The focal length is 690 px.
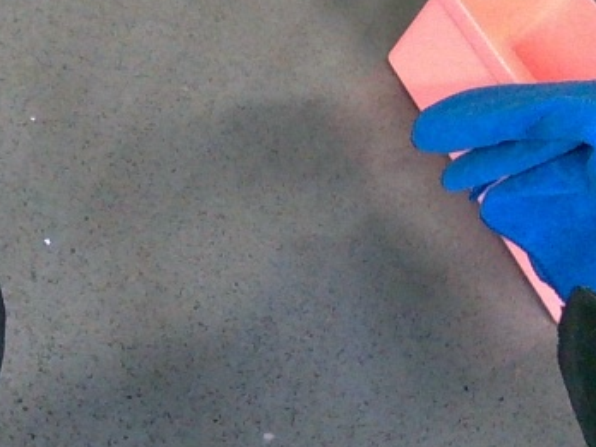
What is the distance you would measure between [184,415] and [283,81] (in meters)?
0.315

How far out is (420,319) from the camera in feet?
1.757

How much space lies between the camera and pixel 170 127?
0.504 meters

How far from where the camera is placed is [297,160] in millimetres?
557

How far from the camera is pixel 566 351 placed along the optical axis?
0.106 m

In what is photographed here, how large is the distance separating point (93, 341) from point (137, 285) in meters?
0.049

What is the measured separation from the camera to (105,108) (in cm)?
48.1

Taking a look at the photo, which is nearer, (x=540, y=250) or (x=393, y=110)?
(x=540, y=250)

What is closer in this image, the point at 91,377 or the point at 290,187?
the point at 91,377

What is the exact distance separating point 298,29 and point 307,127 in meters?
0.126

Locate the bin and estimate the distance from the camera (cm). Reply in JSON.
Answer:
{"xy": [523, 31], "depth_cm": 77.7}

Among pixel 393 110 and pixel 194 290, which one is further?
pixel 393 110

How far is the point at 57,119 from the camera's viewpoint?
1.490ft

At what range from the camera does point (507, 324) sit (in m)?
0.583

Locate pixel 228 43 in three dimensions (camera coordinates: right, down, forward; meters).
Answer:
(-0.061, -0.159, 0.590)

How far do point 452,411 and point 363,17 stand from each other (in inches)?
16.21

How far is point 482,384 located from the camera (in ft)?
1.754

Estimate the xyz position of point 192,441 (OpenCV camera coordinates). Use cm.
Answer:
(-6.0, 12.3, 39.3)
